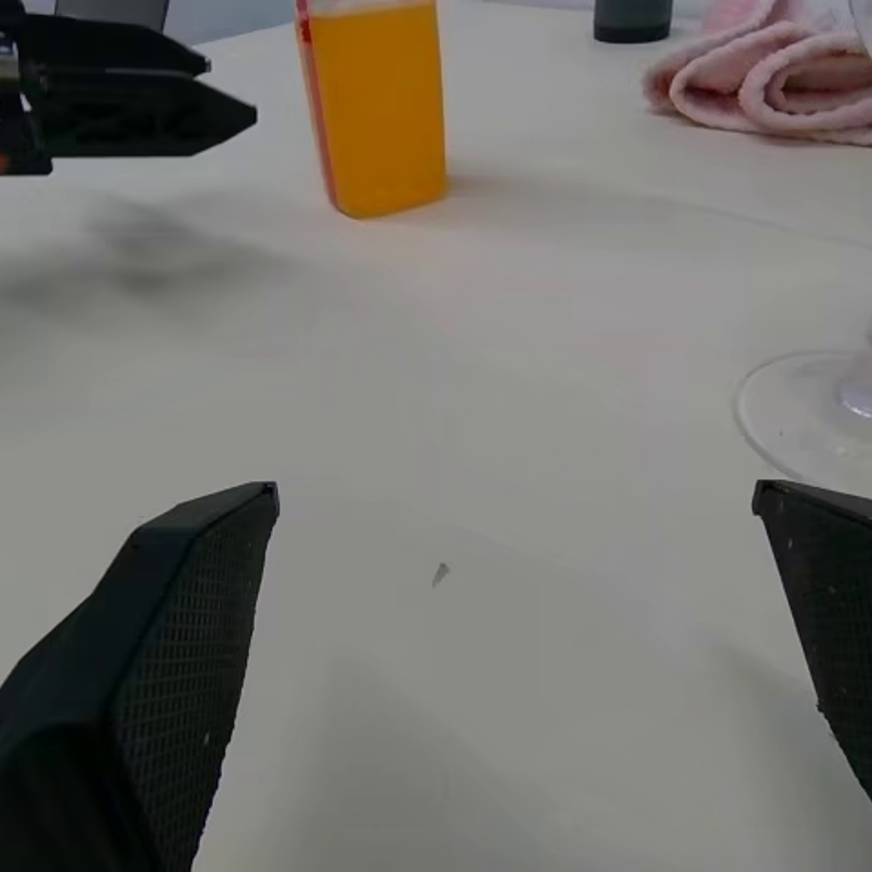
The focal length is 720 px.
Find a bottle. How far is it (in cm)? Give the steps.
Location: (371, 64)
Edge pixels: (311, 110), (441, 101)
Size in the image = √((441 - 311)² + (110 - 101)²) = 130 px
Physical size ≈ 6.0 cm
Depth = focal length × physical size / size in the image = 720 × 6.0 / 130 = 33.2 cm
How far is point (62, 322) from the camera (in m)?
0.27
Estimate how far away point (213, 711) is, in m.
0.07
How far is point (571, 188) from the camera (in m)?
0.35
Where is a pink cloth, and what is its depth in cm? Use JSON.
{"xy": [771, 68], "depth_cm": 36.7}
